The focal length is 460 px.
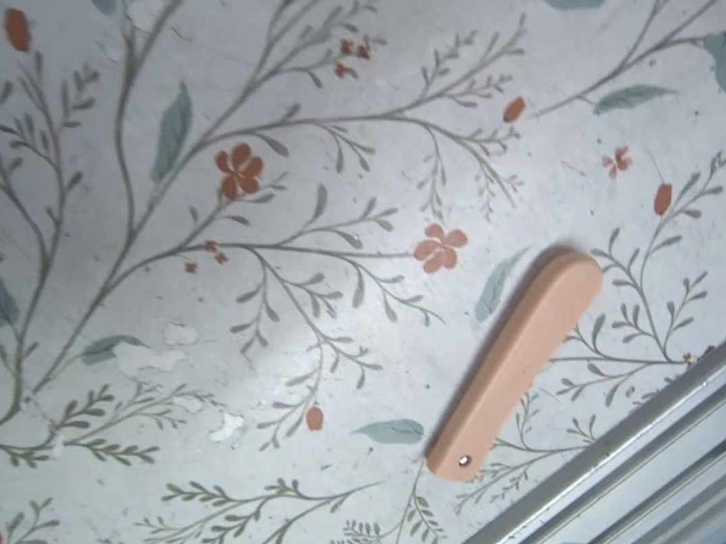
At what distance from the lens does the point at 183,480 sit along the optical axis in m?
0.174

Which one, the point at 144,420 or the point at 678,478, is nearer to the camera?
the point at 144,420

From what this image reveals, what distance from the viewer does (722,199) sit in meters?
0.183

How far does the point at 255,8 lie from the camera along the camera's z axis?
0.451ft

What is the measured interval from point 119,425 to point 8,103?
104mm

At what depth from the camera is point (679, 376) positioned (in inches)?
8.27

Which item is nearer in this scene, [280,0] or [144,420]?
[280,0]

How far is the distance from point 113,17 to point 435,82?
95mm

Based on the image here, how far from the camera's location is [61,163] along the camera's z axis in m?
0.139

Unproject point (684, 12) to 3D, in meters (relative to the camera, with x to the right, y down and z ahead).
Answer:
(0.104, -0.078, 0.160)

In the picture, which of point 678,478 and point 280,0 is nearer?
point 280,0

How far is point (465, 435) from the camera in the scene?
0.607 feet

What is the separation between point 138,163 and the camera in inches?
5.61

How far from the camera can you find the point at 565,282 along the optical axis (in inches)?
6.94

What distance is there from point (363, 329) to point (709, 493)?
21.3cm

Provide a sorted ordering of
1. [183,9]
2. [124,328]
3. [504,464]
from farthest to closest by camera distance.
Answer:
[504,464] → [124,328] → [183,9]

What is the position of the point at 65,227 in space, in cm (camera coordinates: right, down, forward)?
(-9.4, -1.3, 14.3)

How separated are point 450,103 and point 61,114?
0.386 ft

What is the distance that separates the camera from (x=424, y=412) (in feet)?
0.609

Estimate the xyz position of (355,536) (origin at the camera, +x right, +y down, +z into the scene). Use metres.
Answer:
(-0.004, 0.112, 0.197)

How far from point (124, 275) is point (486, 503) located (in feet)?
0.583

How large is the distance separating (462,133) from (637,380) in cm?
13.3

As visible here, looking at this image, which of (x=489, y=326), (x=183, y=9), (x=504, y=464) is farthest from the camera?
(x=504, y=464)
